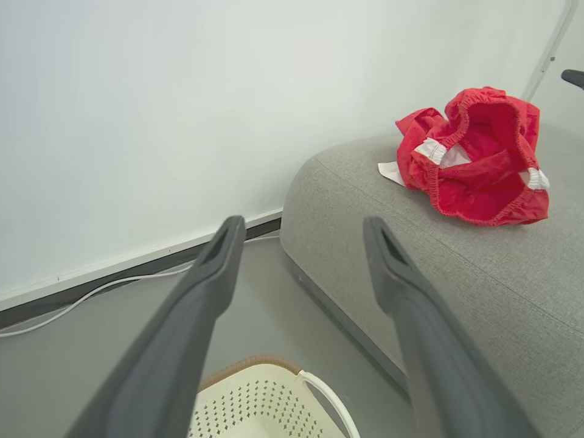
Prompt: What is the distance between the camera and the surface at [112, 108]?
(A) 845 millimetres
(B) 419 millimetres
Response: B

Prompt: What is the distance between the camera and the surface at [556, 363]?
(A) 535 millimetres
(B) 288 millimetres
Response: B

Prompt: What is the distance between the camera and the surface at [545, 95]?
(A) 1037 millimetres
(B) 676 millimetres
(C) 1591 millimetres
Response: A

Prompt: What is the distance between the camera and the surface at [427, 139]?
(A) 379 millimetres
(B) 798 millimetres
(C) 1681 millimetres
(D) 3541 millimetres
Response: A

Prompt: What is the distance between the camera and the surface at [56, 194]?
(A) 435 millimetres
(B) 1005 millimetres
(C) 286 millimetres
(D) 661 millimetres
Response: A

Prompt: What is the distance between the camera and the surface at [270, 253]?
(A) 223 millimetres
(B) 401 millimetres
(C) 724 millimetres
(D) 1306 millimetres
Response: C

